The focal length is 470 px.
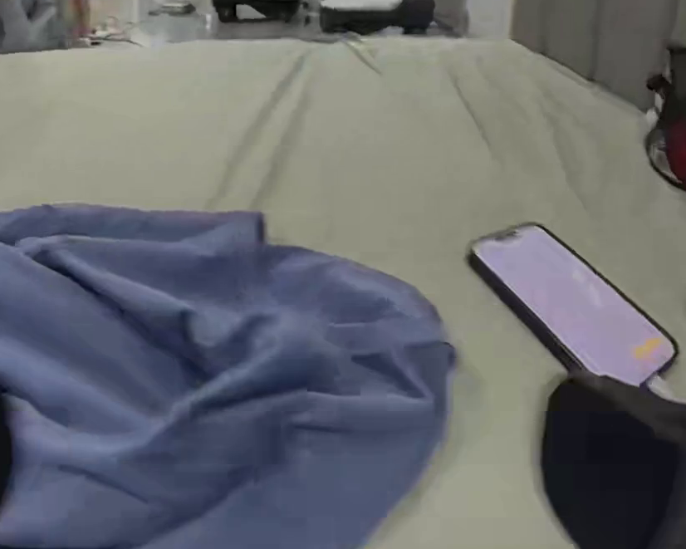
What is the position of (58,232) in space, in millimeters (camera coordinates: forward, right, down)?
(314, -213, -22)

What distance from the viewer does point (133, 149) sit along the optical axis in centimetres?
44.7

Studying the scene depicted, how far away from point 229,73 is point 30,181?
379 mm

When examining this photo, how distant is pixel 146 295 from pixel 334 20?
2.637 meters

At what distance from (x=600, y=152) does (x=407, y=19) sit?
7.675 feet

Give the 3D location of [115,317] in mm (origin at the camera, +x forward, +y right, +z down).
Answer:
(246, -124, 29)

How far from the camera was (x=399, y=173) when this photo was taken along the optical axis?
43.7cm

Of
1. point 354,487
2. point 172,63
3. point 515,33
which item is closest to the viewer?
point 354,487

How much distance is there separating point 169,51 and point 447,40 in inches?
22.45

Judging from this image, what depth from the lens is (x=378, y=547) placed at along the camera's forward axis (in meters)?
0.192

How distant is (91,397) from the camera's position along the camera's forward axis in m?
0.211

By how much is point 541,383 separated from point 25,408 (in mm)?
274

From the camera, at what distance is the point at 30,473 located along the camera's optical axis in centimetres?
17.8

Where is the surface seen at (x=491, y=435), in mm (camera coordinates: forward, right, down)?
(237, 77, 87)

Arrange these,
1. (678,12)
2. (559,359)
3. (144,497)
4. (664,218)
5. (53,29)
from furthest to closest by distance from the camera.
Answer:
(53,29)
(678,12)
(664,218)
(559,359)
(144,497)

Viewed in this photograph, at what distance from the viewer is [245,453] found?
0.204 metres

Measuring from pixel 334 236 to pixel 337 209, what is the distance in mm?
37

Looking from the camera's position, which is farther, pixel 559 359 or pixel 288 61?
pixel 288 61

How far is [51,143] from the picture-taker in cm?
44.7

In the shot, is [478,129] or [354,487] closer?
[354,487]

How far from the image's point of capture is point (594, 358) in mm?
264

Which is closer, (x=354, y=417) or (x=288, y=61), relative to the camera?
(x=354, y=417)

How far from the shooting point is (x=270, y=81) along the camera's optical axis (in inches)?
24.88
